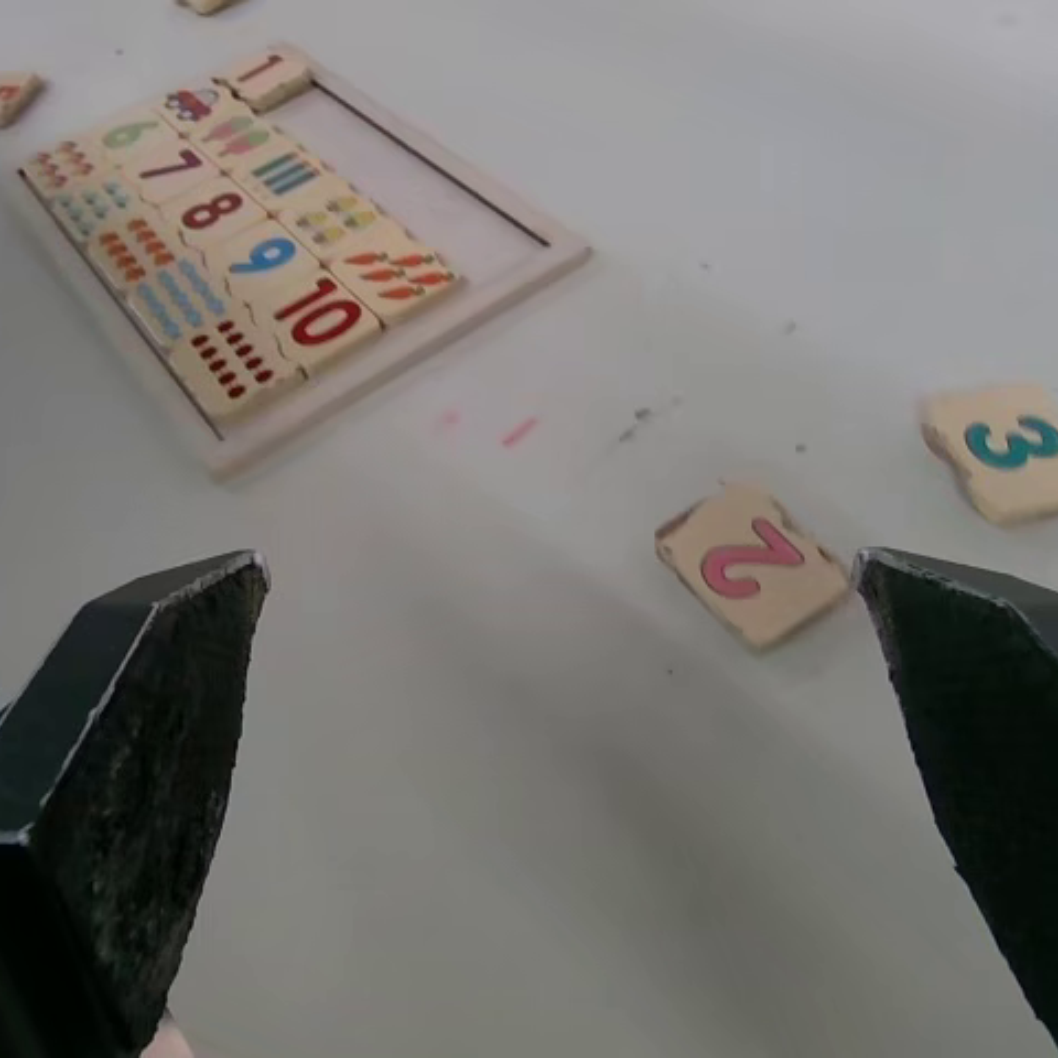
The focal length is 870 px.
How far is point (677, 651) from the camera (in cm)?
18.1
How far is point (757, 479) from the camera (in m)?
0.20
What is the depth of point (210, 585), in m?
0.09
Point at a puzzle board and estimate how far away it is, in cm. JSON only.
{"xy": [294, 247], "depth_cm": 27.3}
